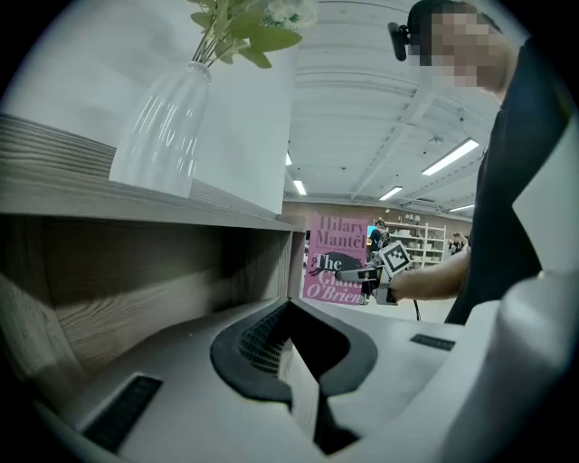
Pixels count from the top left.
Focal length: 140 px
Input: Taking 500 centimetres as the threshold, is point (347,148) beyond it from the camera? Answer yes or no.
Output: no
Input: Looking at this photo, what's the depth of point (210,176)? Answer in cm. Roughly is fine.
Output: 21
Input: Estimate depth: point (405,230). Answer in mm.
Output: 3670
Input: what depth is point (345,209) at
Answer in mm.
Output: 4333
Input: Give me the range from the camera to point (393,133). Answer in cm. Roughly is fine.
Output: 150
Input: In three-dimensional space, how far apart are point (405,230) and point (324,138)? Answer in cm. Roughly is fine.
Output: 390
